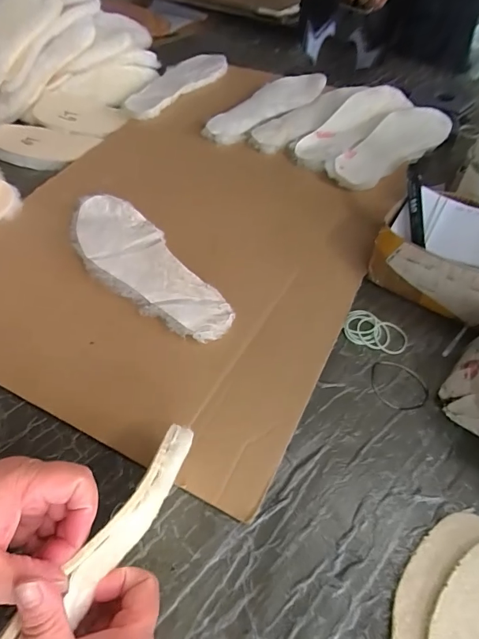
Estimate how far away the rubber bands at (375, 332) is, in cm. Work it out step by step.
Edges: (345, 321), (407, 345)
True size ≈ 8.1 cm
Size in the image = √((407 - 345)² + (345 - 321)²) = 66 px
Focal length ≈ 400 px
Distance = focal length × true size / size in the image = 400 × 8.1 / 66 = 49.1 cm
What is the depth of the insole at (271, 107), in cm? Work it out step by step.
Edges: (207, 137), (323, 74)
True size ≈ 24.6 cm
Size in the image = √((323 - 207)² + (137 - 74)²) = 132 px
Distance = focal length × true size / size in the image = 400 × 24.6 / 132 = 74.5 cm
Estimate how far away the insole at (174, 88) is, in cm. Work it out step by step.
Edges: (128, 113), (224, 56)
True size ≈ 22.7 cm
Size in the image = √((224 - 128)² + (113 - 56)²) = 112 px
Distance = focal length × true size / size in the image = 400 × 22.7 / 112 = 81.1 cm
